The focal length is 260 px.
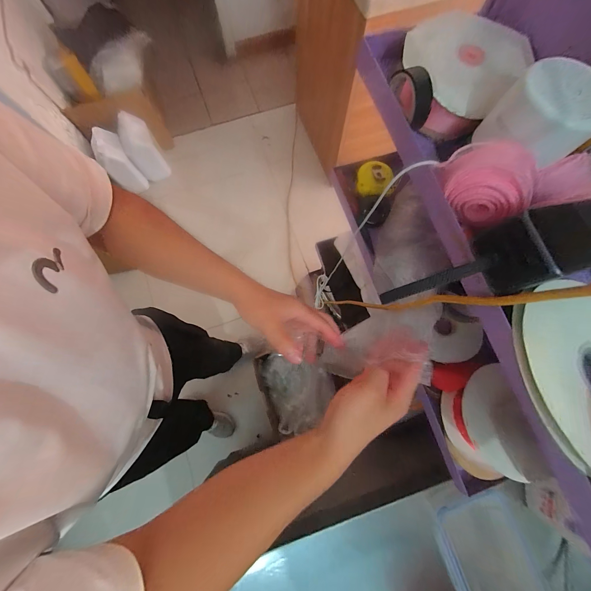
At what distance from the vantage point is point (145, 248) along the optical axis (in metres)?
0.308

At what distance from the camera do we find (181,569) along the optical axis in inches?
8.27

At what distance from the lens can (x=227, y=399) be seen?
120.3 centimetres

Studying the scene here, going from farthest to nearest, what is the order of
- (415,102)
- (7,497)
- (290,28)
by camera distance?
(290,28), (415,102), (7,497)

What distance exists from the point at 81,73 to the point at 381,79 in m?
1.427

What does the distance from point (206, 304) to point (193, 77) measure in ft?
4.154

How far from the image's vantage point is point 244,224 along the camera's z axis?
1.583 meters

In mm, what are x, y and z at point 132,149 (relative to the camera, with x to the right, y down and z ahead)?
(-751, -670, 1178)

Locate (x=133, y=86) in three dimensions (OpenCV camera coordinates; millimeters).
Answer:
(-694, -898, 1101)

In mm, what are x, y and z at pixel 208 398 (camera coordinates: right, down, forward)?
(-400, 475, 1184)

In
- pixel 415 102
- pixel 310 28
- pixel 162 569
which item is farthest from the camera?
pixel 310 28

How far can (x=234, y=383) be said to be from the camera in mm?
1212

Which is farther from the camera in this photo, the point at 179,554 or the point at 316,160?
the point at 316,160

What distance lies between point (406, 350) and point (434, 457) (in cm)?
50.0

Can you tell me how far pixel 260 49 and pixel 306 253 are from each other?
108.9cm

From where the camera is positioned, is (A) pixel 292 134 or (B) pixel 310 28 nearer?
(B) pixel 310 28

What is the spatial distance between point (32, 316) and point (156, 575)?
226 mm

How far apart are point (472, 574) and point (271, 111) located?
1.884 metres

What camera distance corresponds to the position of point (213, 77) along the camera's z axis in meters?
1.400

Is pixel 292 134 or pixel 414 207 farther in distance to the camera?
pixel 292 134

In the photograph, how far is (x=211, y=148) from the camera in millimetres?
1521

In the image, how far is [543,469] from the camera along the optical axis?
0.305 meters

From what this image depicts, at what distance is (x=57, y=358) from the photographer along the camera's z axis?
0.203 metres
